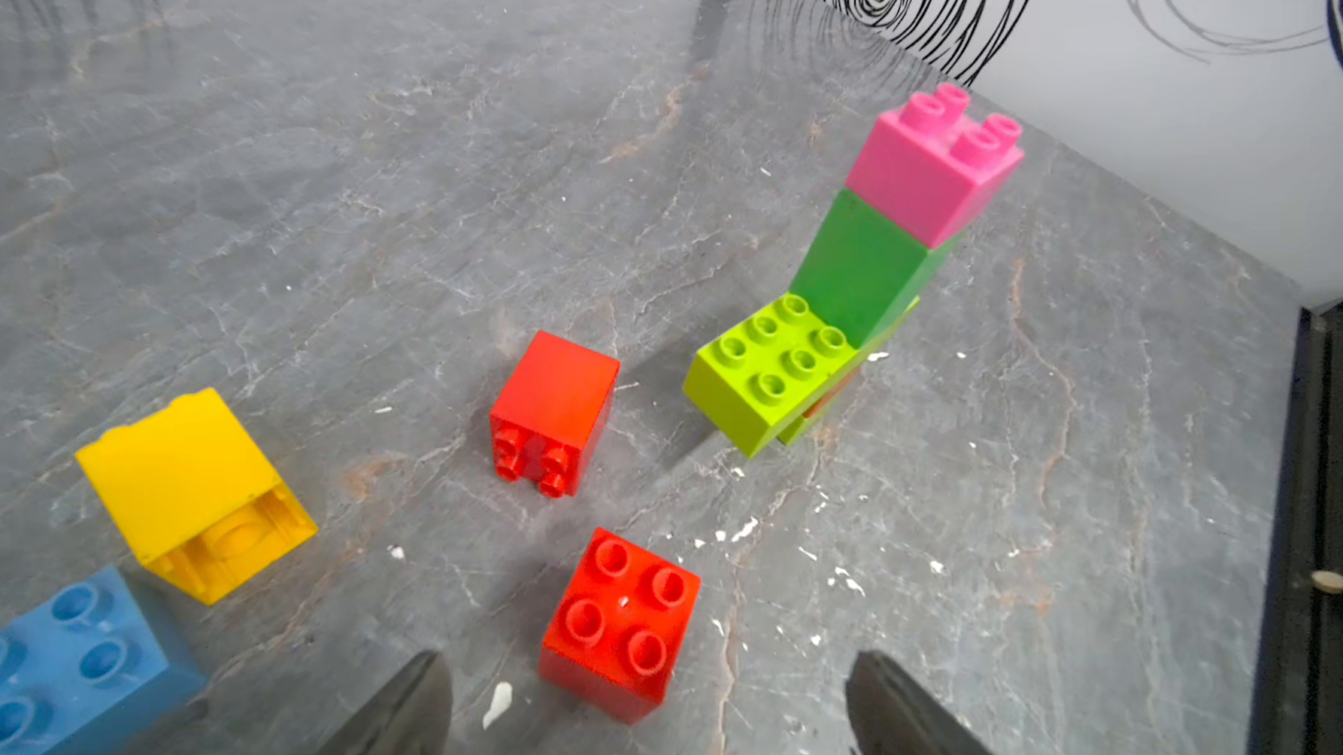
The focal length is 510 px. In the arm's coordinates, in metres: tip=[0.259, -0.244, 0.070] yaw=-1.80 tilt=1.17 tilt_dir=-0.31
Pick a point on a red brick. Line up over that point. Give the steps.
Red brick: at (619, 623)
Where the gripper would land: (605, 751)
Gap right in the picture ≈ -0.004 m
Gap up in the picture ≈ 0.021 m
Picture right, in the arm's axes = (cos(yaw), sin(yaw)) = (cos(-1.80), sin(-1.80)) = (-0.227, -0.974)
Picture up, in the arm's axes = (-sin(yaw), cos(yaw)) = (0.974, -0.227)
Move = gap right × picture right + gap up × picture up = -0.004 × (-0.227, -0.974) + 0.021 × (0.974, -0.227) = (0.021, -0.001) m
New position = tip + move = (0.259, -0.244) + (0.021, -0.001) = (0.280, -0.245) m
Distance to move = √(0.021² + (-0.001)²) = 0.021 m
Already lined up (within 0.02 m)? 0.021 ≥ 0.02, so no
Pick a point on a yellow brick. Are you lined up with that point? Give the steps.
Yellow brick: at (194, 495)
Where the gripper would land: (605, 751)
Gap right in the picture ≈ -0.113 m
Gap up in the picture ≈ 0.044 m
Picture right, in the arm's axes = (cos(yaw), sin(yaw)) = (cos(-1.80), sin(-1.80)) = (-0.227, -0.974)
Picture up, in the arm's axes = (-sin(yaw), cos(yaw)) = (0.974, -0.227)
Move = gap right × picture right + gap up × picture up = -0.113 × (-0.227, -0.974) + 0.044 × (0.974, -0.227) = (0.069, 0.100) m
New position = tip + move = (0.259, -0.244) + (0.069, 0.100) = (0.328, -0.144) m
Distance to move = √(0.069² + 0.100²) = 0.121 m
Lined up (within 0.02 m)? 0.121 ≥ 0.02, so no
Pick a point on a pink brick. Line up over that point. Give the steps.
Pink brick: at (938, 164)
Where the gripper would land: (605, 751)
Gap right in the picture ≈ 0.062 m
Gap up in the picture ≈ 0.105 m
Picture right, in the arm's axes = (cos(yaw), sin(yaw)) = (cos(-1.80), sin(-1.80)) = (-0.227, -0.974)
Picture up, in the arm's axes = (-sin(yaw), cos(yaw)) = (0.974, -0.227)
Move = gap right × picture right + gap up × picture up = 0.062 × (-0.227, -0.974) + 0.105 × (0.974, -0.227) = (0.088, -0.084) m
New position = tip + move = (0.259, -0.244) + (0.088, -0.084) = (0.347, -0.328) m
Distance to move = √(0.088² + (-0.084)²) = 0.122 m
Already lined up (within 0.02 m)? 0.122 ≥ 0.02, so no
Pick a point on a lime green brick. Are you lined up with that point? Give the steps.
Lime green brick: at (773, 371)
Where the gripper would land: (605, 751)
Gap right in the picture ≈ 0.038 m
Gap up in the picture ≈ 0.087 m
Picture right, in the arm's axes = (cos(yaw), sin(yaw)) = (cos(-1.80), sin(-1.80)) = (-0.227, -0.974)
Picture up, in the arm's axes = (-sin(yaw), cos(yaw)) = (0.974, -0.227)
Move = gap right × picture right + gap up × picture up = 0.038 × (-0.227, -0.974) + 0.087 × (0.974, -0.227) = (0.076, -0.057) m
New position = tip + move = (0.259, -0.244) + (0.076, -0.057) = (0.335, -0.301) m
Distance to move = √(0.076² + (-0.057)²) = 0.095 m
Lined up (within 0.02 m)? 0.095 ≥ 0.02, so no
